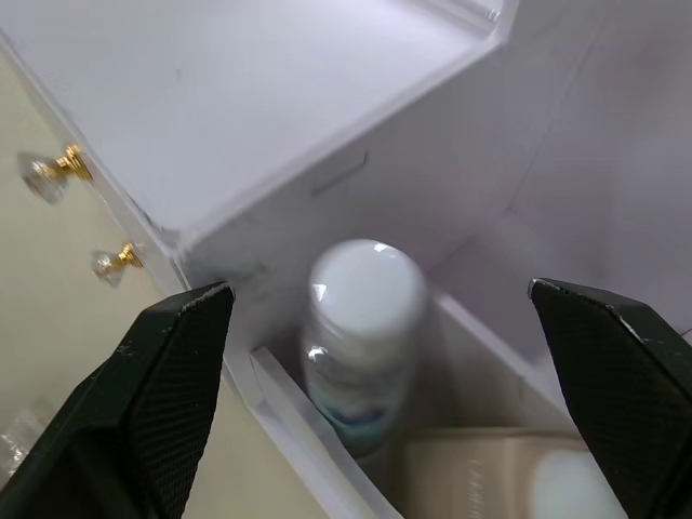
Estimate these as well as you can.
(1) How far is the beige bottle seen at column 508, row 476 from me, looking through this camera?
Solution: It's 10.0 cm away.
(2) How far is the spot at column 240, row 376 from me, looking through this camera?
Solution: It's 14.2 cm away.
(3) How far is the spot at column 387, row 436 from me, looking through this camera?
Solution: It's 12.2 cm away.
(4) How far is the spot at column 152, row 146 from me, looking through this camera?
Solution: It's 10.8 cm away.
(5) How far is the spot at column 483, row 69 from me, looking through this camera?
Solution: It's 12.5 cm away.
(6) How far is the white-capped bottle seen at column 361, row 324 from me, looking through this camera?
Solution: It's 8.7 cm away.
